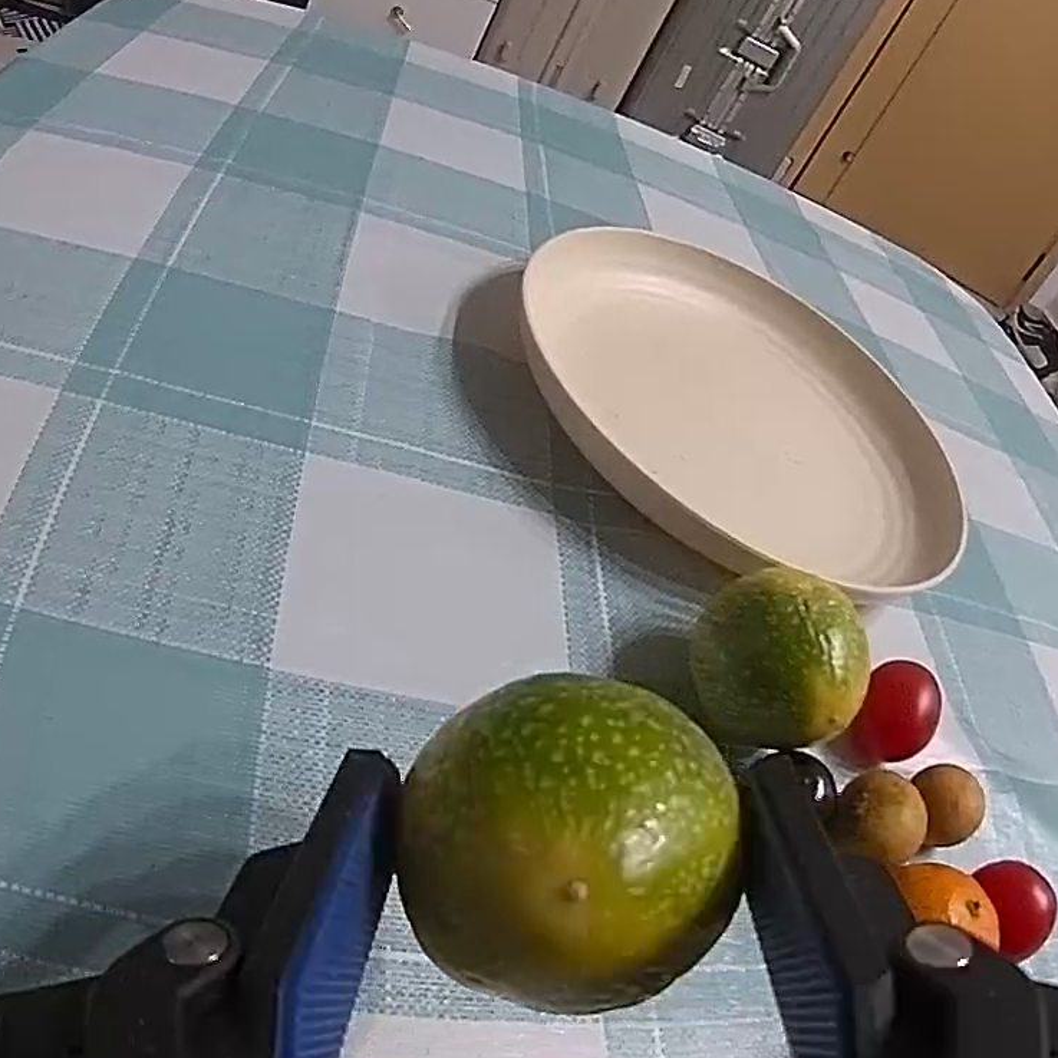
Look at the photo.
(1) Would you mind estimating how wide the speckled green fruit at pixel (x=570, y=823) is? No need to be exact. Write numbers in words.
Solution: four centimetres
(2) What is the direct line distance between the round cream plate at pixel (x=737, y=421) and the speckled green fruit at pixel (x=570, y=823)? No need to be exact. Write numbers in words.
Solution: twenty-six centimetres
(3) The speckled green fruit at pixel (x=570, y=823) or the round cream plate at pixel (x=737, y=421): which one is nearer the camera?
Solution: the speckled green fruit
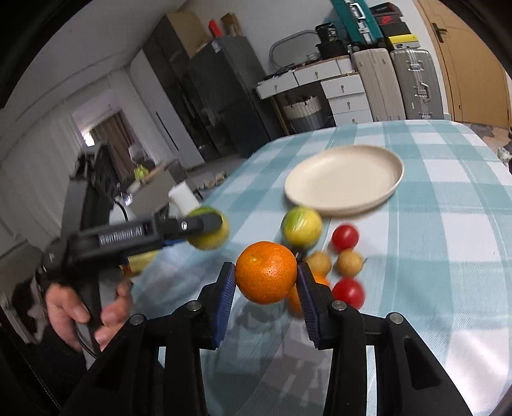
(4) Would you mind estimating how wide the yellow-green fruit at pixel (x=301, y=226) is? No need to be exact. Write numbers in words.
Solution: four centimetres
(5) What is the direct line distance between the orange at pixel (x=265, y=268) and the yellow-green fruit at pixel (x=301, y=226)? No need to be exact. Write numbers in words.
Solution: ten centimetres
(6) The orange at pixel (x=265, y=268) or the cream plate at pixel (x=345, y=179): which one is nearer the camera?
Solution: the orange
